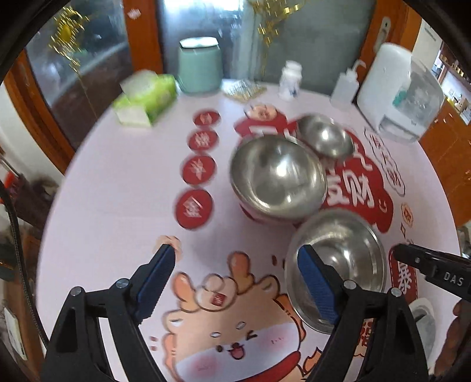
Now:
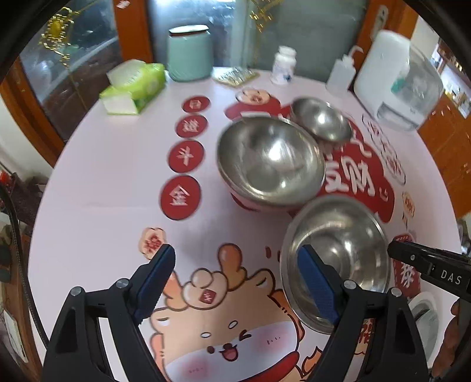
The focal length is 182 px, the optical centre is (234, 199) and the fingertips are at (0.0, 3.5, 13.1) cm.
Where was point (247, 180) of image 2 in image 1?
[256, 195]
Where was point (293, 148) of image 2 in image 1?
[298, 165]
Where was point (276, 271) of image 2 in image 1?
[281, 277]
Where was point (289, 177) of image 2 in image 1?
[294, 192]
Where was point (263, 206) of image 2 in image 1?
[270, 219]
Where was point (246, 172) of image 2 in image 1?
[255, 187]
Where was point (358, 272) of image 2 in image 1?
[356, 279]
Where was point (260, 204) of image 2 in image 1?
[268, 217]
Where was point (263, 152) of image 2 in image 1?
[270, 169]
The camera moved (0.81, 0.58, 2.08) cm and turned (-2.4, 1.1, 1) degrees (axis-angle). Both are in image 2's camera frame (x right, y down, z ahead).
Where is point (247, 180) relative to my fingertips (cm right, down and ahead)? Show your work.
In image 1: (256, 195)
Lens distortion: small
Without the rotation = (256, 195) rotated by (2.4, -1.1, -1) degrees = (252, 187)
Parallax in y = 187 − 180 = 7 px, too small to triangulate
Depth by eye ≈ 19.3 cm
Right of the camera = (x − centre x) × depth ÷ focal length = (247 − 234) × 19.3 ÷ 182 = 1.4 cm
Down from the camera = (y − centre y) × depth ÷ focal length = (180 − 199) × 19.3 ÷ 182 = -2.0 cm
From the fingertips = (right, down, depth) − fingertips = (1.4, -2.0, 19.3) − (0.0, 3.5, 13.1) = (1.4, -5.5, 6.2) cm
Between the fingers? no
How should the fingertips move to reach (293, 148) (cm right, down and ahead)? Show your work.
In image 1: (298, 165)
Lens distortion: small
Without the rotation = (298, 165) rotated by (2.4, -1.1, -1) degrees = (294, 156)
Parallax in y = 156 − 148 = 8 px, too small to triangulate
Depth by eye ≈ 20.6 cm
Right of the camera ≈ 7.2 cm
Down from the camera ≈ -6.2 cm
From the fingertips = (right, down, depth) − fingertips = (7.2, -6.2, 20.6) − (0.0, 3.5, 13.1) = (7.2, -9.7, 7.5) cm
Between the fingers? no
